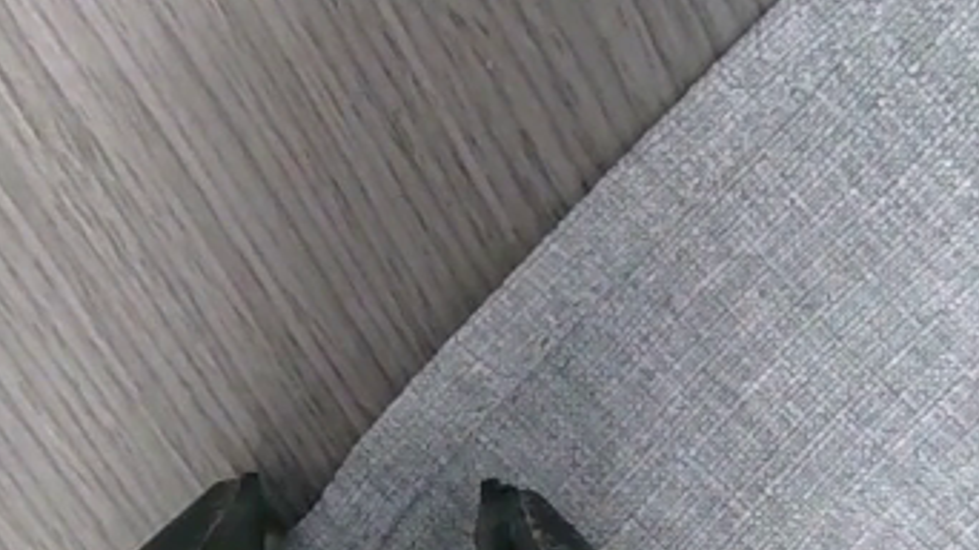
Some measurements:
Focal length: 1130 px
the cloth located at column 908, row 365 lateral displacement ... right by 0.069m
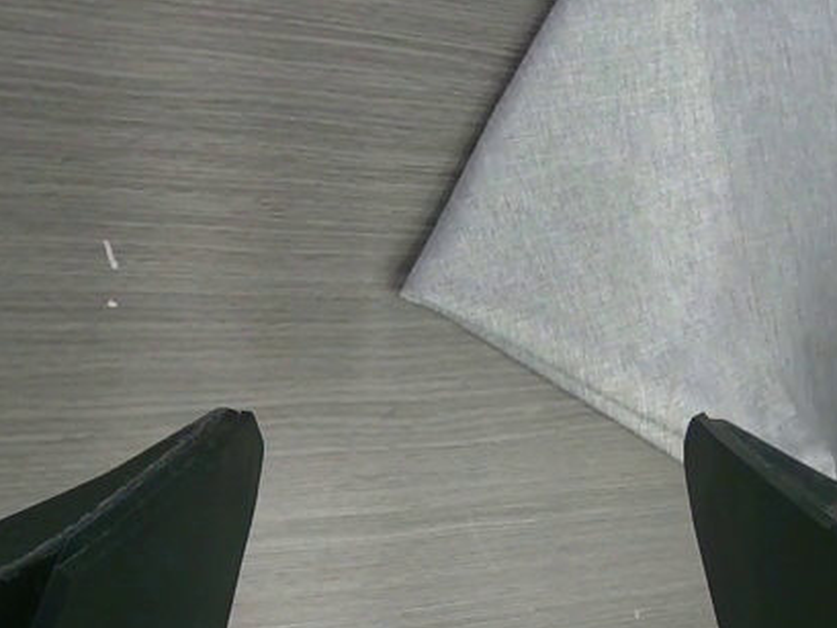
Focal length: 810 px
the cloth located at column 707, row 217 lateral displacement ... right by 0.108m
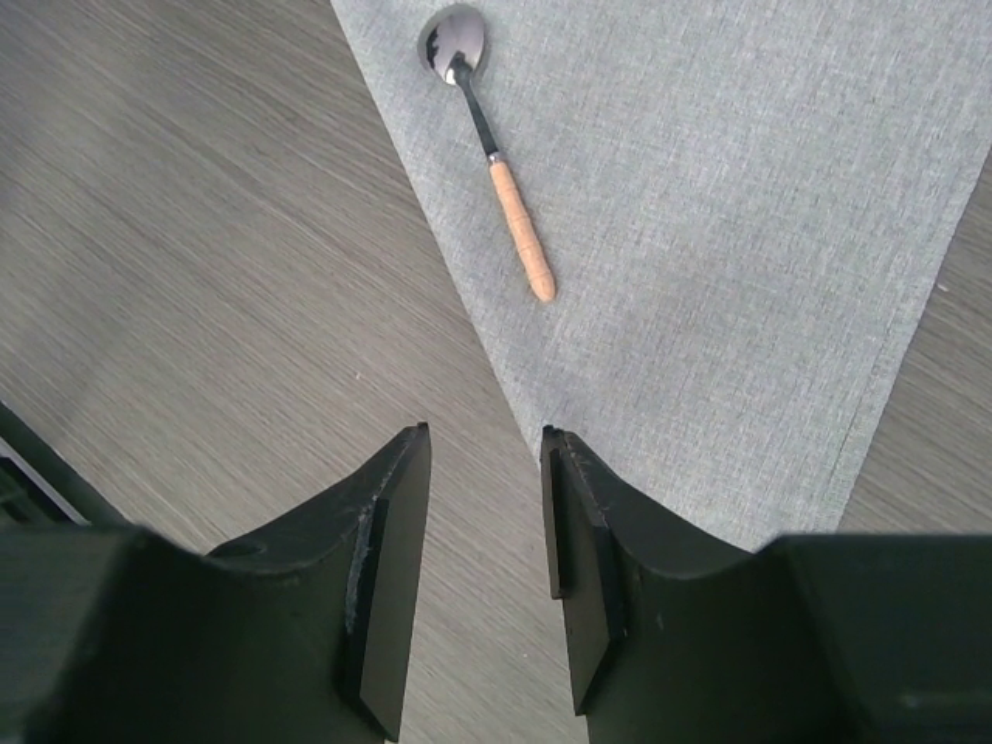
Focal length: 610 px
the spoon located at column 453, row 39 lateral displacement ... left by 0.022m
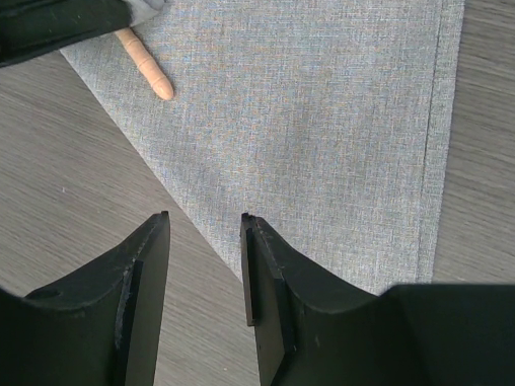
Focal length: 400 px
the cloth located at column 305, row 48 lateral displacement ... right by 0.055m
